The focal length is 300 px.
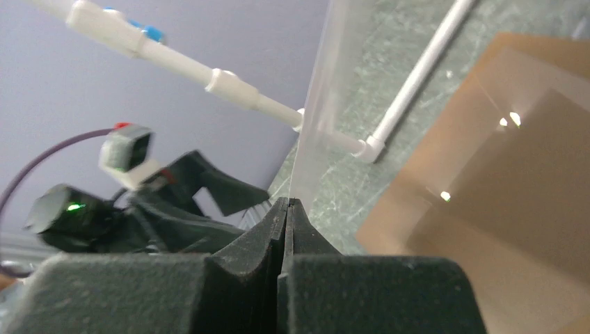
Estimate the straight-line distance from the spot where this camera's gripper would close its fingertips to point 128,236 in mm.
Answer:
283

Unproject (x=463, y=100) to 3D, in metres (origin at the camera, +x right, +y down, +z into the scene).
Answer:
(0.255, -0.102, 0.469)

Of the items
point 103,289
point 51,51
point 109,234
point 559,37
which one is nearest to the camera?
point 103,289

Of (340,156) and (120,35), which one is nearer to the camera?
(120,35)

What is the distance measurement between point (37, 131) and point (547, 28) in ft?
2.90

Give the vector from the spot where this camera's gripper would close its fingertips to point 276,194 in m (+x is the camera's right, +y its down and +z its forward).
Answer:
(-0.058, 0.058, 0.652)

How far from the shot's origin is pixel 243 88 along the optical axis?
0.40m

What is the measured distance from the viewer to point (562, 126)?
356 mm

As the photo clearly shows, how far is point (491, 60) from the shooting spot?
453 millimetres

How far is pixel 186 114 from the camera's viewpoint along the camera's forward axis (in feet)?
2.27

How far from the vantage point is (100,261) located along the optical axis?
34mm

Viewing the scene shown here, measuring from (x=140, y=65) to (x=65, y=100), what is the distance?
0.16 metres

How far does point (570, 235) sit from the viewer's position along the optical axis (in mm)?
318

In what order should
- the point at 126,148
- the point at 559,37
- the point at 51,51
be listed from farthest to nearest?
the point at 51,51 > the point at 559,37 > the point at 126,148

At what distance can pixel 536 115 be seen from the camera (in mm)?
382

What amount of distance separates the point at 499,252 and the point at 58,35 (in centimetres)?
78.4

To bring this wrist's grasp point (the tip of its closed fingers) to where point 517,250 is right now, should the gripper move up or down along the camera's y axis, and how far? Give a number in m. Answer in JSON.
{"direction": "down", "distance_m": 0.081}

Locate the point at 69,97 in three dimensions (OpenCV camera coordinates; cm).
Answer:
(-45.4, -13.5, 58.7)

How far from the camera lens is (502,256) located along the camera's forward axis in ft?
1.18

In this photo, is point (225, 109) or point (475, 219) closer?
point (475, 219)

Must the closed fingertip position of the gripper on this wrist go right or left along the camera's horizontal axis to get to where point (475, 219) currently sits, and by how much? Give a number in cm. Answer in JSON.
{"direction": "right", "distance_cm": 23.7}

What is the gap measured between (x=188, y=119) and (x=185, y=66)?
1.163ft

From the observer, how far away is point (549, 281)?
1.042 feet

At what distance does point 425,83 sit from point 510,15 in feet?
0.50

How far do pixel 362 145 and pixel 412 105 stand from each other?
0.12m

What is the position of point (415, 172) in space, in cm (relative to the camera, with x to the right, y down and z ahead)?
(18.9, 1.1, 49.3)
